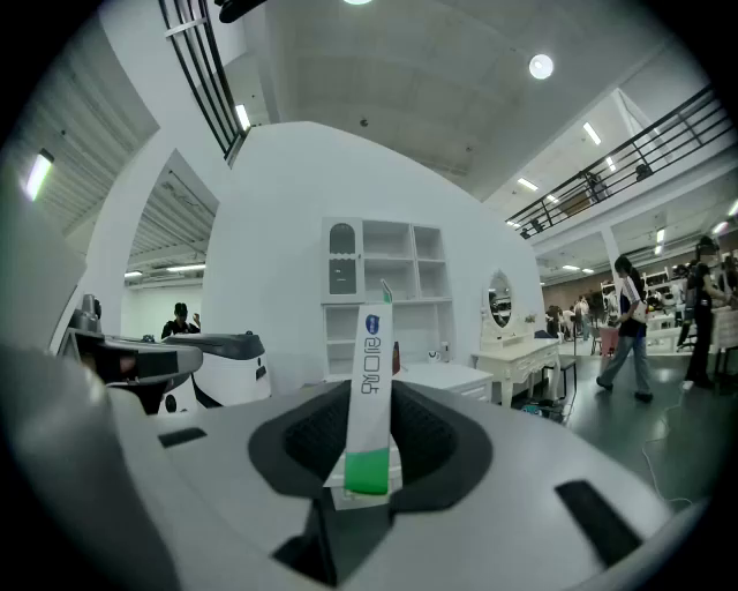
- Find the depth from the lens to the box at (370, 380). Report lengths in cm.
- About 10.0cm
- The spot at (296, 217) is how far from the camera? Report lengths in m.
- About 1.462m
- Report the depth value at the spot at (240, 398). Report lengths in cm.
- About 71.0cm
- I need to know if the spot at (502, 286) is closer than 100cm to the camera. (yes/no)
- No
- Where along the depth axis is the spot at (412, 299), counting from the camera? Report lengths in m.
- About 1.272m
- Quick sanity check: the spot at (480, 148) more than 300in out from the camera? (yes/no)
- No
